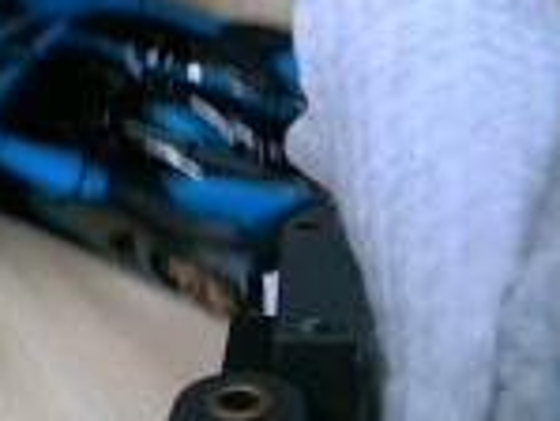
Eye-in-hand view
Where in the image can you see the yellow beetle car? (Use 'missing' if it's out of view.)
missing
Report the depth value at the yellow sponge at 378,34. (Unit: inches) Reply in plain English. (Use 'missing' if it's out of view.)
missing
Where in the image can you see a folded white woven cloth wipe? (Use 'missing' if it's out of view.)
449,253
